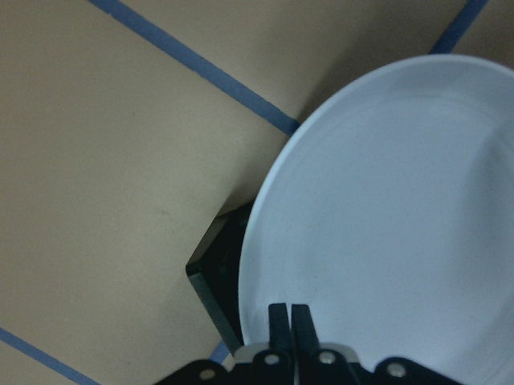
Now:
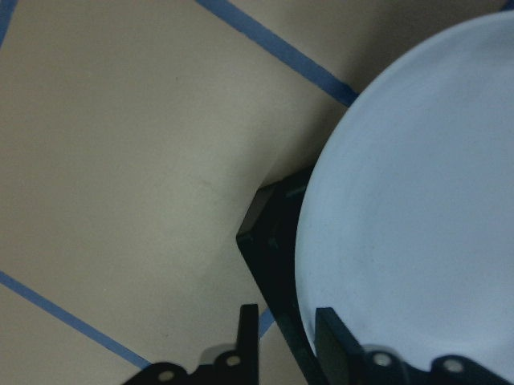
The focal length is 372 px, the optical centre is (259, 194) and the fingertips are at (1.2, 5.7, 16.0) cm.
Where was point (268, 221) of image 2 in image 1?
[218, 251]
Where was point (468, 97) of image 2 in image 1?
[397, 133]
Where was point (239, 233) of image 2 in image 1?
[189, 262]
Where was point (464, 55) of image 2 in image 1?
[387, 95]
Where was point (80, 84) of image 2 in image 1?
[38, 120]
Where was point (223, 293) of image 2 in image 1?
[184, 319]
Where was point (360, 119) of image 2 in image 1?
[298, 154]
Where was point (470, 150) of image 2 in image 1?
[404, 180]
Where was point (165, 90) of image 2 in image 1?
[122, 124]
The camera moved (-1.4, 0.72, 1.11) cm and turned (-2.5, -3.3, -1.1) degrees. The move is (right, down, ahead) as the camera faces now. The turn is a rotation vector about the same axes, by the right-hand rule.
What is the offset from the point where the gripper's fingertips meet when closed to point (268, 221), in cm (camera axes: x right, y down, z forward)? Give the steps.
Match in image 1: (218, 251)
Lens distortion: small
Corrected for the turn = (218, 251) rotated by (2.5, 3.3, 1.1) degrees = (239, 234)
Disparity in x = 239 - 268 = -29 px
Pixels from centre = 239 - 259 = -20 px
Depth = (focal length * move right - pixels from centre * move ahead) / disparity = (372 * (-1.4) - (-20) * 1.11) / (-29) = (-520.8 - (-22.2)) / (-29) = -498.6 / (-29) = 17.2 cm
Right of the camera = (x - centre x) * depth / focal length = (268 - 259) * 17.2 / 372 = 0.4 cm
Down from the camera = (y - centre y) * depth / focal length = (221 - 194) * 17.2 / 372 = 1.2 cm
Offset = (right, down, depth) - fingertips = (0.4, 1.2, 17.2) - (1.2, 5.7, 16.0) = (-0.8, -4.5, 1.2) cm
Between the fingers? no
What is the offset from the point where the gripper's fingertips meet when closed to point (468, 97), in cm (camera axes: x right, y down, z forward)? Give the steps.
Match in image 1: (397, 133)
Lens distortion: small
Corrected for the turn = (397, 133) rotated by (2.5, 3.3, 1.1) degrees = (425, 118)
Disparity in x = 425 - 468 = -43 px
Pixels from centre = 425 - 259 = 166 px
Depth = (focal length * move right - pixels from centre * move ahead) / disparity = (372 * (-1.4) - 166 * 1.11) / (-43) = (-520.8 - 184.26) / (-43) = -705.06 / (-43) = 16.4 cm
Right of the camera = (x - centre x) * depth / focal length = (468 - 259) * 16.4 / 372 = 9.2 cm
Down from the camera = (y - centre y) * depth / focal length = (97 - 194) * 16.4 / 372 = -4.3 cm
Offset = (right, down, depth) - fingertips = (9.2, -4.3, 16.4) - (1.2, 5.7, 16.0) = (8.0, -10.0, 0.4) cm
Between the fingers? no
